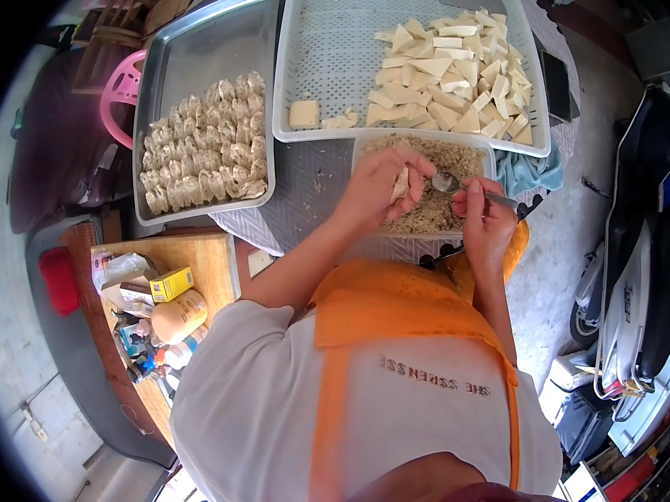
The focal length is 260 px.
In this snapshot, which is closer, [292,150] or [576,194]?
[292,150]

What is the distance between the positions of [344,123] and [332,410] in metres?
0.372

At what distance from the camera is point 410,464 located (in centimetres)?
11.4

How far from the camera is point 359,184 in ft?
0.884

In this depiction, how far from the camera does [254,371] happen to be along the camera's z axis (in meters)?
0.166

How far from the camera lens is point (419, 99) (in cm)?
32.9

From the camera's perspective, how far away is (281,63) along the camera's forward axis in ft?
1.060

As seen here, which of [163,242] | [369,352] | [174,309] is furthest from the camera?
[163,242]

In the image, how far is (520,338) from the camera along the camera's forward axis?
1109 millimetres

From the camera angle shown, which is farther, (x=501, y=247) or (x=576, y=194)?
(x=576, y=194)

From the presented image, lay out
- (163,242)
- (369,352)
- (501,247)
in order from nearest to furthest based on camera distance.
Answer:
(369,352), (501,247), (163,242)

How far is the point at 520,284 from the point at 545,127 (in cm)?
101.5

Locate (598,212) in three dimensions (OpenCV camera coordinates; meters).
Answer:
(1.397, -0.242, 0.813)

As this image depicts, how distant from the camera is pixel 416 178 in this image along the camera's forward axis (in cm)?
27.2

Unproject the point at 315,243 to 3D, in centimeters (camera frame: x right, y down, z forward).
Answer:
(-2.4, -0.9, 31.1)

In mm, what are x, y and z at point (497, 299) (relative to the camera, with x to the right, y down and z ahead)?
(223, 66, 300)

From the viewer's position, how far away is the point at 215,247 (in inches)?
24.24

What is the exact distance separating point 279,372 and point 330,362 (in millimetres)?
40

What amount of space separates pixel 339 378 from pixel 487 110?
0.436 meters

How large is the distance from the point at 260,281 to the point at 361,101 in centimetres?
32.0

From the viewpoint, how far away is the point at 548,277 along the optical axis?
1.007 metres

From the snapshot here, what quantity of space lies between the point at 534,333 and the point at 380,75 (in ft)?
4.930
